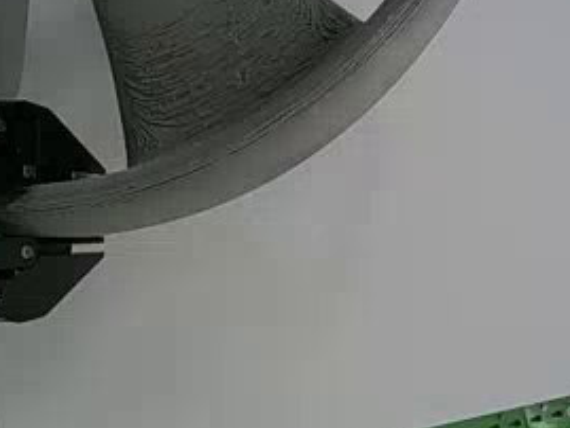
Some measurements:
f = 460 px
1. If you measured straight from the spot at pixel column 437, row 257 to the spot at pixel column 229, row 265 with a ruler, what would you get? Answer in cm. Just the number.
11.8
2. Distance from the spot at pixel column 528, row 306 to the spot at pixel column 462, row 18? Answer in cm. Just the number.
16.3
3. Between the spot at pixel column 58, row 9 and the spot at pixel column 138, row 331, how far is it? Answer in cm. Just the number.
20.4
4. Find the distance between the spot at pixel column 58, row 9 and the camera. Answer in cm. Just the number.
28.0
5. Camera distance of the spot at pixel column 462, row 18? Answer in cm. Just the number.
25.1
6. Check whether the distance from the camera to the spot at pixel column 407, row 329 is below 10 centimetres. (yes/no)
No.
